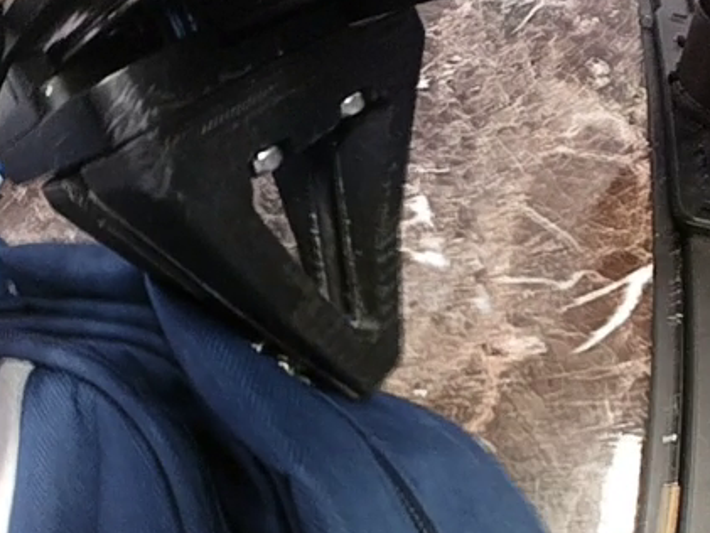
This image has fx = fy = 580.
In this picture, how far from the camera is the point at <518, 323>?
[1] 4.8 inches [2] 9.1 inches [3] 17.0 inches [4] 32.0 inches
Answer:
[2] 9.1 inches
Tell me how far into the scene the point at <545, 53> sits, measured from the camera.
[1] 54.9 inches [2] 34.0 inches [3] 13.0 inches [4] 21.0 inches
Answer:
[3] 13.0 inches
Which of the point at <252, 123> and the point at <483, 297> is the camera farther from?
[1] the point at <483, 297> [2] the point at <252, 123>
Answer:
[1] the point at <483, 297>
